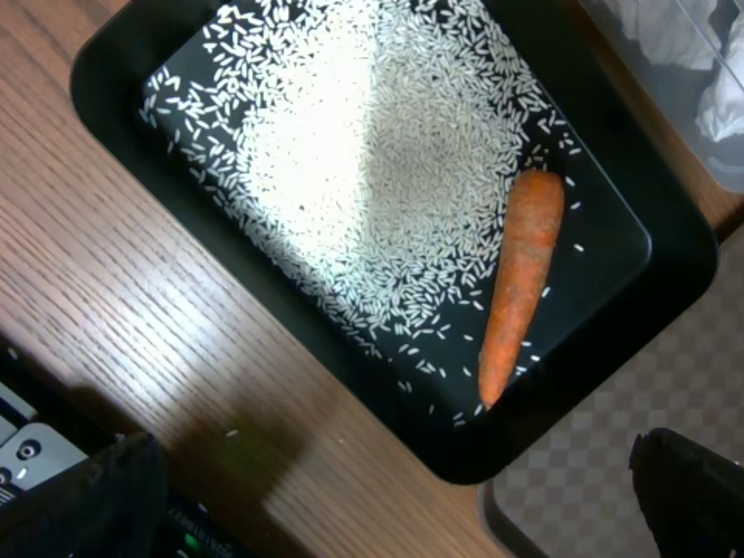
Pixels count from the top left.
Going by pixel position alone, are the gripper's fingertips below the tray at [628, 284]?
yes
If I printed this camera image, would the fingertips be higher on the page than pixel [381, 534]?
yes
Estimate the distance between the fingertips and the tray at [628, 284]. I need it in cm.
24.0
